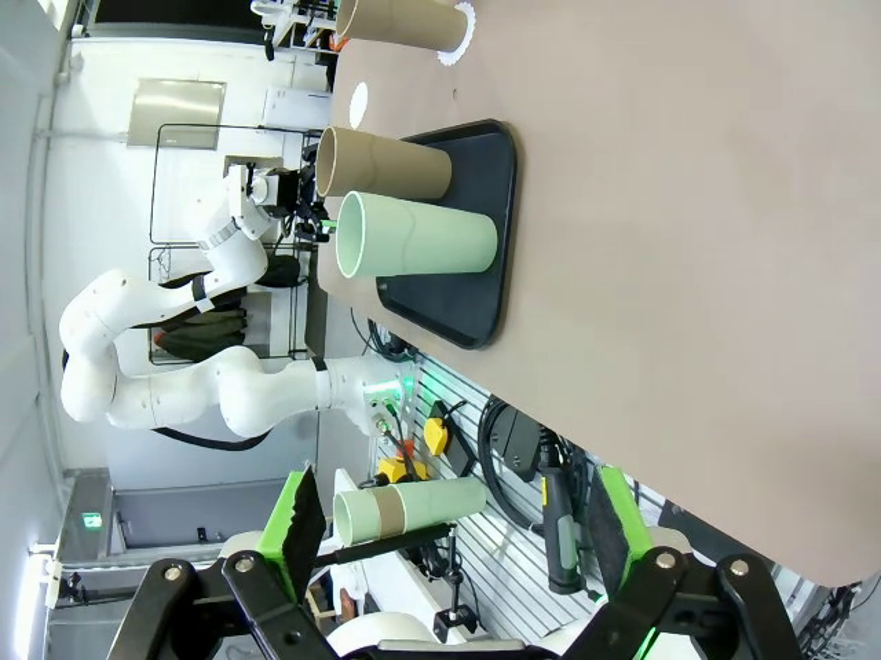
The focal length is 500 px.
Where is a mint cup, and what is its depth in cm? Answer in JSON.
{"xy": [390, 237], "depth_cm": 45.8}
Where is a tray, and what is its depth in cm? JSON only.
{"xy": [454, 305], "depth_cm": 61.8}
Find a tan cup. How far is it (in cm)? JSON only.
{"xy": [355, 161], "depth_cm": 54.0}
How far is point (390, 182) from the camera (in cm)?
58.0
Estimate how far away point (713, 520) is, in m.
0.31
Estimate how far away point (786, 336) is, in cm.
26.6
